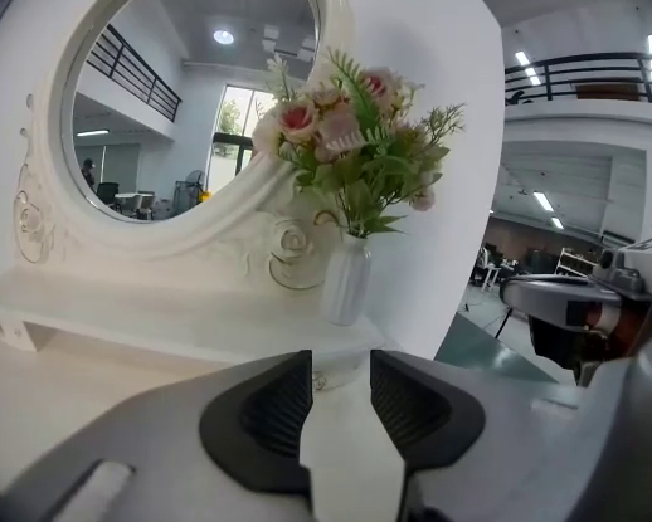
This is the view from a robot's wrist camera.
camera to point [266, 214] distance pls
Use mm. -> Roughly 261 mm.
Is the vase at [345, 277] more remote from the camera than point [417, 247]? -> no
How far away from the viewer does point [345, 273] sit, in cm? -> I'd estimate 24.0 cm.
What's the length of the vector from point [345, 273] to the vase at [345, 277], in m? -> Best guess: 0.005 m.
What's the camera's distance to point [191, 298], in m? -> Its depth is about 0.248 m.
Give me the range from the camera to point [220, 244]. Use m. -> I'd estimate 0.257 m.
